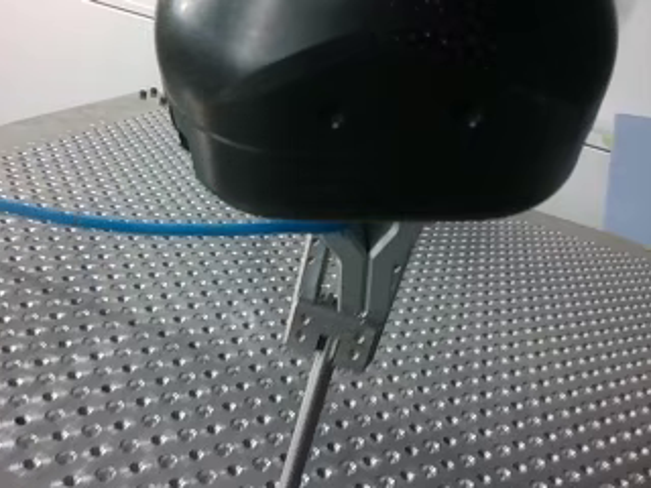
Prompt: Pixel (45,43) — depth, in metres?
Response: ~1.418 metres

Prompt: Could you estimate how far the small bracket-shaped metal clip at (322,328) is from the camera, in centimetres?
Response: ~20.7 centimetres

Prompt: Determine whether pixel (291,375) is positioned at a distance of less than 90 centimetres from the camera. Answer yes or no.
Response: yes

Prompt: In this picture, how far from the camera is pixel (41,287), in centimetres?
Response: ~39.0 centimetres

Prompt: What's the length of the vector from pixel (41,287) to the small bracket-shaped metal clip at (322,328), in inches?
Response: ~10.1 inches

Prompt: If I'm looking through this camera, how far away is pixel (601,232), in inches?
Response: ~31.1 inches

